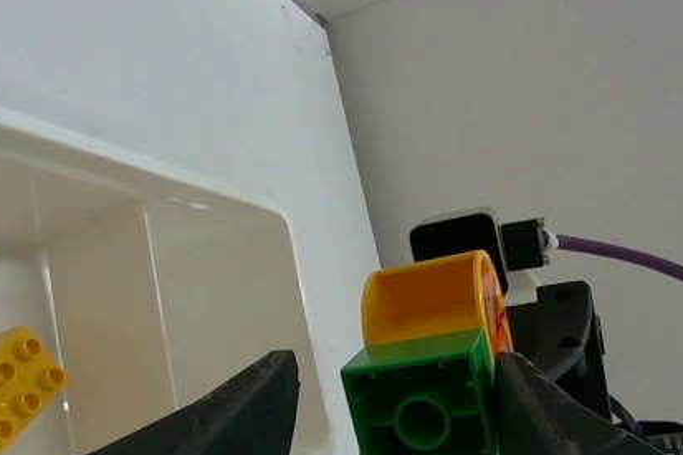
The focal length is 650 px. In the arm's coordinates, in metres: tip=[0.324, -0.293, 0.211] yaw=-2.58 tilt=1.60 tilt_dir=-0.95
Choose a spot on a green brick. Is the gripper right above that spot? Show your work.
Green brick: at (419, 394)
Going straight down, the gripper lands at: (403, 365)
Error right in the picture ~ 0.001 m
Error up in the picture ~ -0.009 m
Picture right, in the arm's axes = (cos(yaw), sin(yaw)) = (cos(-2.58), sin(-2.58)) = (-0.846, -0.533)
Picture up, in the arm's axes = (-sin(yaw), cos(yaw)) = (0.533, -0.846)
Move = error right * picture right + error up * picture up = 0.001 * (-0.846, -0.533) + (-0.009) * (0.533, -0.846) = (-0.006, 0.007) m
New position = tip + move = (0.324, -0.293) + (-0.006, 0.007) = (0.318, -0.286) m
Distance to move = sqrt((-0.006)**2 + 0.007**2) = 0.009 m
Lined up (within 0.02 m)? 0.009 < 0.02, so yes
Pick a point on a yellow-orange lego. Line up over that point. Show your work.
Yellow-orange lego: at (22, 376)
Going straight down, the gripper lands at: (403, 365)
Error right in the picture ~ 0.018 m, ignoring height (the point only appears left of the landing spot because of the viewpoint)
Error up in the picture ~ 0.062 m
Picture right, in the arm's axes = (cos(yaw), sin(yaw)) = (cos(-2.58), sin(-2.58)) = (-0.846, -0.533)
Picture up, in the arm's axes = (-sin(yaw), cos(yaw)) = (0.533, -0.846)
Move = error right * picture right + error up * picture up = 0.018 * (-0.846, -0.533) + 0.062 * (0.533, -0.846) = (0.018, -0.062) m
New position = tip + move = (0.324, -0.293) + (0.018, -0.062) = (0.342, -0.355) m
Distance to move = sqrt(0.018**2 + (-0.062)**2) = 0.065 m
Lined up before moving (within 0.02 m)? 0.065 >= 0.02, so no
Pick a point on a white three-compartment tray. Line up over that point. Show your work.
White three-compartment tray: at (15, 227)
Going straight down, the gripper lands at: (403, 365)
Error right in the picture ~ -0.014 m
Error up in the picture ~ 0.119 m
Picture right, in the arm's axes = (cos(yaw), sin(yaw)) = (cos(-2.58), sin(-2.58)) = (-0.846, -0.533)
Picture up, in the arm's axes = (-sin(yaw), cos(yaw)) = (0.533, -0.846)
Move = error right * picture right + error up * picture up = -0.014 * (-0.846, -0.533) + 0.119 * (0.533, -0.846) = (0.075, -0.093) m
New position = tip + move = (0.324, -0.293) + (0.075, -0.093) = (0.399, -0.386) m
Distance to move = sqrt(0.075**2 + (-0.093)**2) = 0.119 m
Lined up before moving (within 0.02 m)? 0.119 >= 0.02, so no
